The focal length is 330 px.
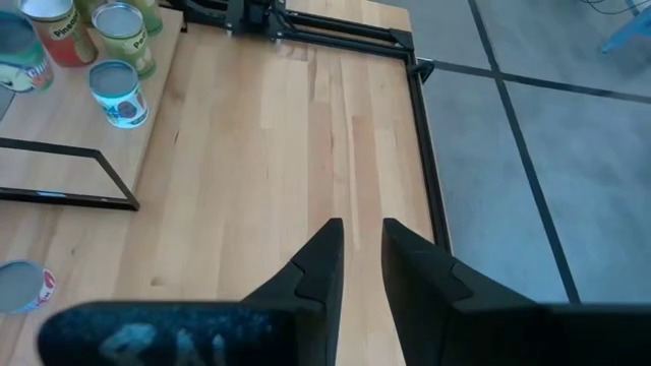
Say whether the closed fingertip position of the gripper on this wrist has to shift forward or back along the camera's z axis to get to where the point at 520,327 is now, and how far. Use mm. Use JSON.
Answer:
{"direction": "back", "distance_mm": 70}

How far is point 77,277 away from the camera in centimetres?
46.1

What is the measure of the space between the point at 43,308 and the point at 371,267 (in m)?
0.476

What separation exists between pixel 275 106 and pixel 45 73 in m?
0.360

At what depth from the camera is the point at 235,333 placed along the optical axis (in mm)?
35

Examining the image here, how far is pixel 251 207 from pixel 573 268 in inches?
74.16

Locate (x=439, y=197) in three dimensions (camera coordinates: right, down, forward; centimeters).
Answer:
(22.6, 3.3, 65.1)

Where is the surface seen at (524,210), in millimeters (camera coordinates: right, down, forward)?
(1093, 163, 1804)

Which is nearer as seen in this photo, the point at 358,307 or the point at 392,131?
the point at 358,307

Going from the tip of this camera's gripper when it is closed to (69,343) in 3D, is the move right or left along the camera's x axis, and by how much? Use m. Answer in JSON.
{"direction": "left", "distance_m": 0.038}

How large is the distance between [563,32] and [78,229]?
344.7cm

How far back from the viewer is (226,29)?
718 millimetres

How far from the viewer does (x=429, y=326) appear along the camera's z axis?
0.218 ft

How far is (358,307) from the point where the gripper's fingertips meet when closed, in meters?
0.469

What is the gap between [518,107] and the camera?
7.074 ft

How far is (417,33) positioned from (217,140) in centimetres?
203.8

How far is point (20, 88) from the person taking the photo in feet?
1.550

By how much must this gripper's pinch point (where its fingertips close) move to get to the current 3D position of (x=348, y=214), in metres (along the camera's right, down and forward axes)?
(0.031, 0.041, 0.494)

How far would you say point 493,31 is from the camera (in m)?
2.452

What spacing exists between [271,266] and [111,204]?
0.261m

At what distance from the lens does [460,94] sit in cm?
207.0

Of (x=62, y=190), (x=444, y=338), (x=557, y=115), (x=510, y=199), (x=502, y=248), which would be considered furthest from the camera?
(x=557, y=115)

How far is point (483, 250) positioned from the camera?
1632 mm

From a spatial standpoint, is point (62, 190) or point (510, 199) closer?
point (62, 190)

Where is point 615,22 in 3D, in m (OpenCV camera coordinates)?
(2.601, -1.417, 2.936)

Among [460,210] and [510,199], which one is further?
[510,199]

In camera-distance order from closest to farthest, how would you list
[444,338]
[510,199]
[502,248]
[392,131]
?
[444,338] → [392,131] → [502,248] → [510,199]
